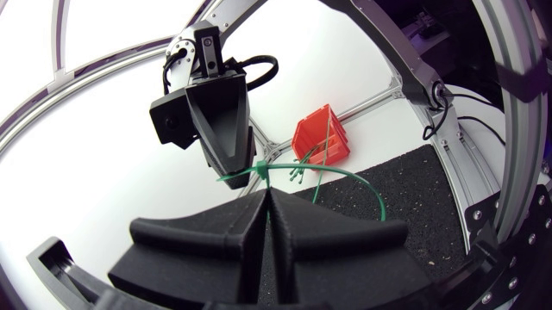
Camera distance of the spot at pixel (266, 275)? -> 34.7 cm
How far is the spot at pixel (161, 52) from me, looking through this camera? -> 74.5 cm
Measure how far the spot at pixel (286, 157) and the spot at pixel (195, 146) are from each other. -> 41.4 cm
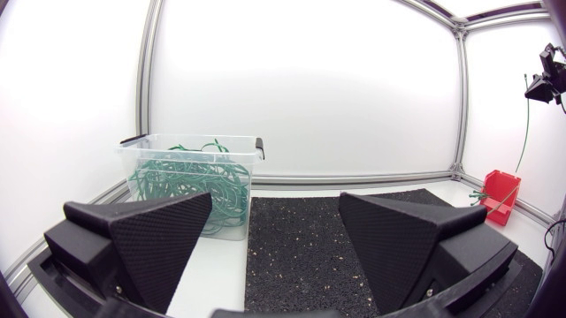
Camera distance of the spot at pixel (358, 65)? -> 60.1 cm
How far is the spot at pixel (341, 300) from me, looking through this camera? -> 19.5 cm
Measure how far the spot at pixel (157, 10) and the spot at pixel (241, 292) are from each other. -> 78.8 cm
